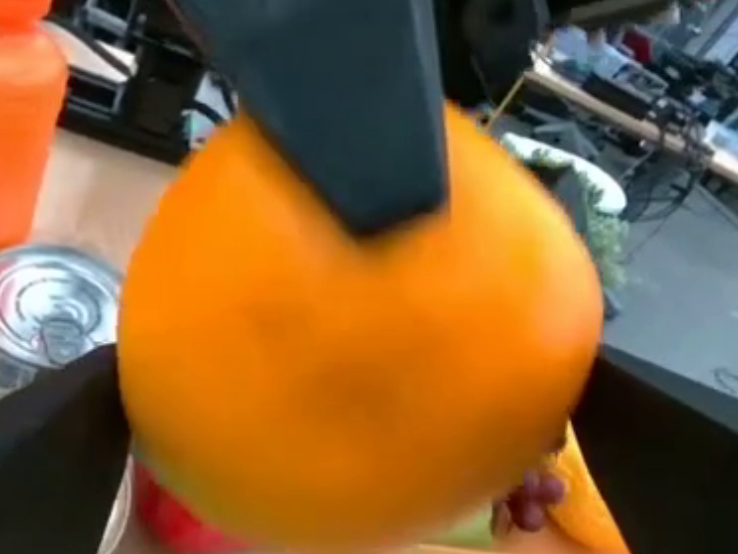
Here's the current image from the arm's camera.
<question>Which is closer to the camera if you compare the point at x=284, y=509 and the point at x=683, y=229? Return JSON.</question>
<answer>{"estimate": "point at x=284, y=509"}</answer>
<question>What's the length of the vector from the point at x=354, y=68 to the point at x=318, y=382 in mm? Return JSON.</question>
<answer>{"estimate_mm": 41}</answer>
<question>At what distance from the camera does the point at x=280, y=30 appear in mm? Return JSON.</question>
<answer>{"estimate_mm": 86}</answer>
<question>What is the distance between the camera and the point at x=318, y=382 in mm? Return JSON.</question>
<answer>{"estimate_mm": 84}</answer>
<question>Guess how far the point at x=354, y=68 is from the lens. (in mm) Return JSON.</question>
<answer>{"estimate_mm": 82}</answer>
